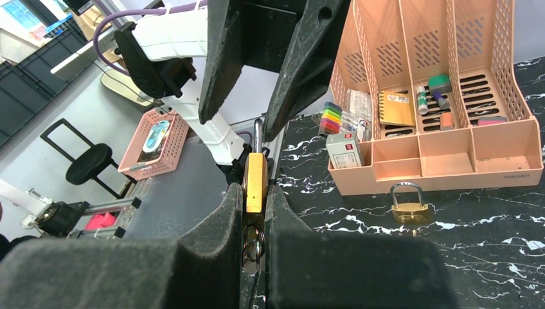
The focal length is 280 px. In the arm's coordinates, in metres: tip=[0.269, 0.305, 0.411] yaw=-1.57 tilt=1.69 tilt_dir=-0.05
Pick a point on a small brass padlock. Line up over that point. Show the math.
Small brass padlock: pixel (411, 212)
Where the gripper would land: (258, 190)
Offset right in the picture ≈ 0.109 m
Offset up in the picture ≈ 0.178 m, ignoring height (the point only appears below the landing spot because of the viewpoint)
Picture right, in the arm's axes = (cos(yaw), sin(yaw)) = (cos(-1.57), sin(-1.57)) = (0.001, -1.000)
Picture up, in the arm's axes = (-sin(yaw), cos(yaw)) = (1.000, 0.001)
Move = offset right × picture right + offset up × picture up = 0.109 × (0.001, -1.000) + 0.178 × (1.000, 0.001) = (0.178, -0.109) m
New position = tip + move = (0.269, 0.305) + (0.178, -0.109) = (0.447, 0.196) m
Length of the move = √(0.178² + (-0.109)²) = 0.209 m
Lined up before moving (within 0.02 m)? 0.209 ≥ 0.02, so no
